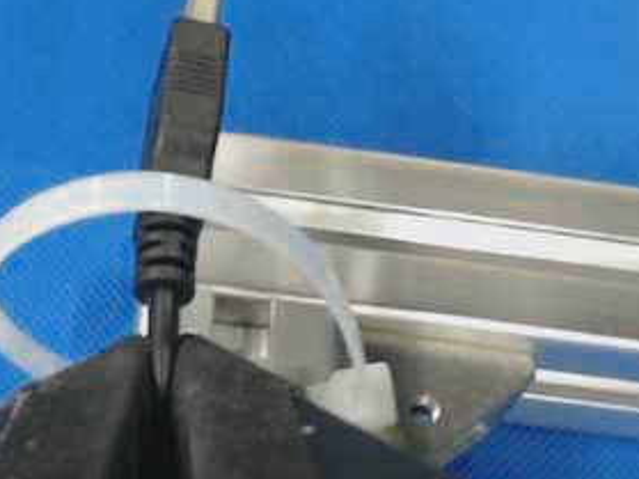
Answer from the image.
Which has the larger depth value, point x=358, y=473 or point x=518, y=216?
Point x=518, y=216.
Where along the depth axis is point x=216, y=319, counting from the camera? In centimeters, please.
21.0 cm.
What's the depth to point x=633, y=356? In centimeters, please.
21.9 cm.
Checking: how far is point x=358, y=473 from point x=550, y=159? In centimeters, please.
17.0 cm.
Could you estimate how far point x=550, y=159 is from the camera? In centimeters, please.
27.0 cm.
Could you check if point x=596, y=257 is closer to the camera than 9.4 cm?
No.
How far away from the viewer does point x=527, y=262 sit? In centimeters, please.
22.2 cm.
